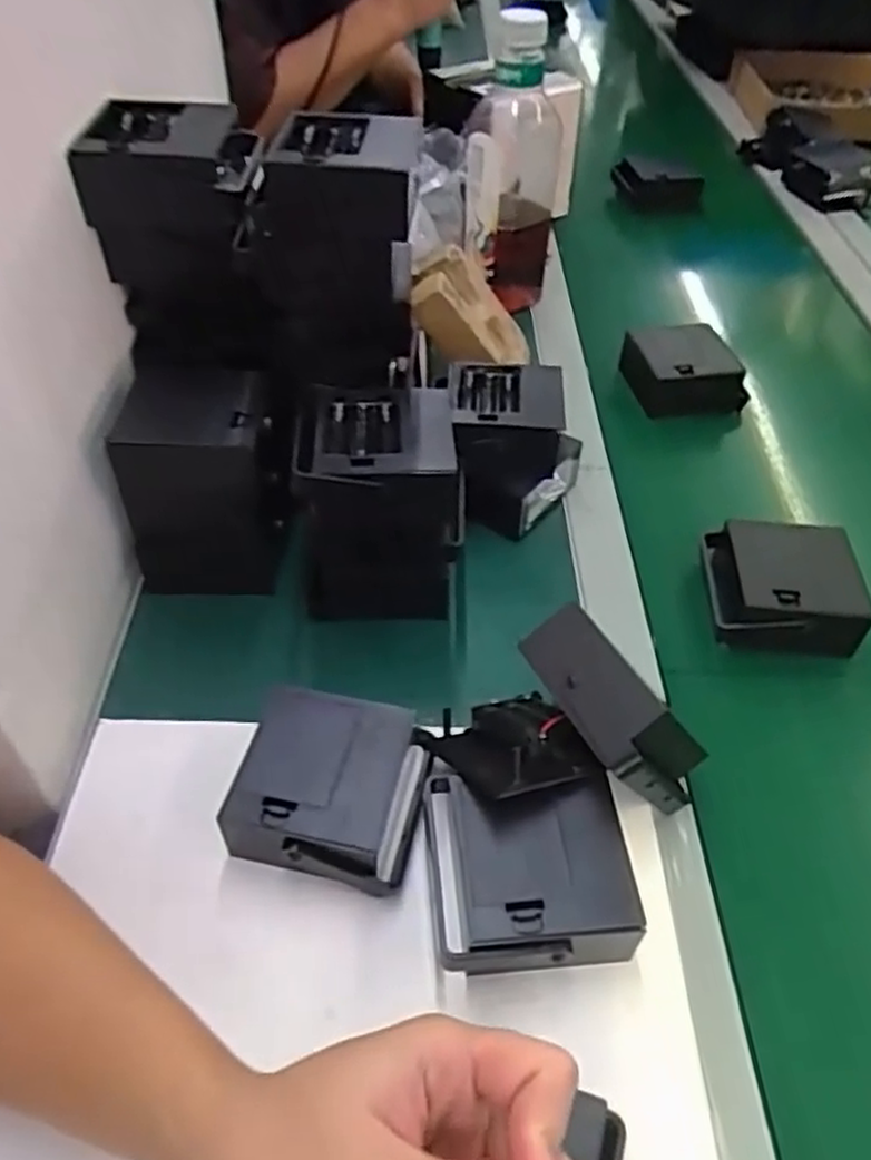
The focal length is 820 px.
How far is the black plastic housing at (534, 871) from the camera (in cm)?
40.1
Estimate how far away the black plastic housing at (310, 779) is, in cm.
43.1
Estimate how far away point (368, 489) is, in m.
0.483
